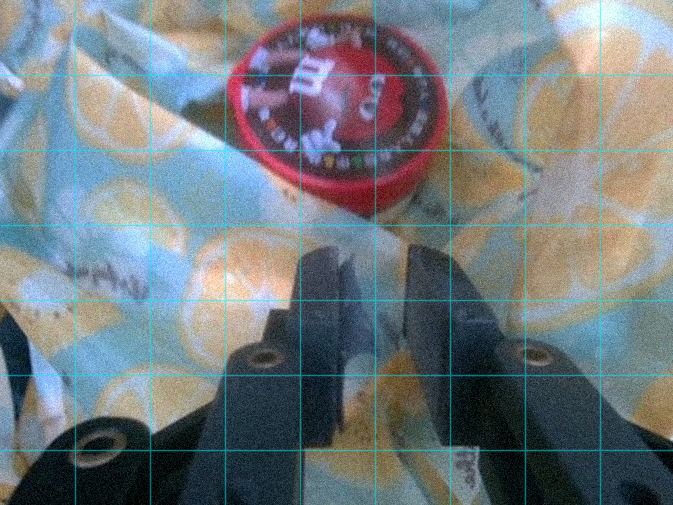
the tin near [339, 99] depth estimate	131 mm.
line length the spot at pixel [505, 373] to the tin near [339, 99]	92 mm.
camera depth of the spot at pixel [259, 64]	135 mm.
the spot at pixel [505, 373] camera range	65 mm.
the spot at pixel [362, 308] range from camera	106 mm.
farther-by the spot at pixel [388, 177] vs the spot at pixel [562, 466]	77 mm.
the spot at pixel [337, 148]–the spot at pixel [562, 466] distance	96 mm.
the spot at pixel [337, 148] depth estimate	126 mm.
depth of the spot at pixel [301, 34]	140 mm.
